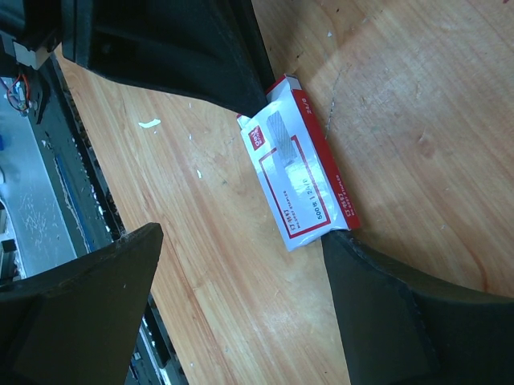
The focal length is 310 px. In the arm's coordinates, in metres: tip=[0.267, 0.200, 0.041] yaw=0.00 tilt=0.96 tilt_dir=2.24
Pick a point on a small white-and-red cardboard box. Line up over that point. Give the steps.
Small white-and-red cardboard box: at (299, 174)
Where the gripper would land: (280, 219)
Offset right in the image ≈ 0.021 m
Offset up in the image ≈ 0.027 m
Image right, in the arm's axes = (cos(yaw), sin(yaw)) = (cos(0.00), sin(0.00)) = (1.000, 0.000)
Image up, in the arm's axes = (-sin(yaw), cos(yaw)) = (0.000, 1.000)
Move = offset right × image right + offset up × image up = 0.021 × (1.000, 0.000) + 0.027 × (0.000, 1.000) = (0.021, 0.027) m
Goal = tip + move = (0.267, 0.200) + (0.021, 0.027) = (0.288, 0.227) m
Length of the move = √(0.021² + 0.027²) = 0.034 m
Lined up before moving (within 0.02 m)? 0.034 ≥ 0.02, so no
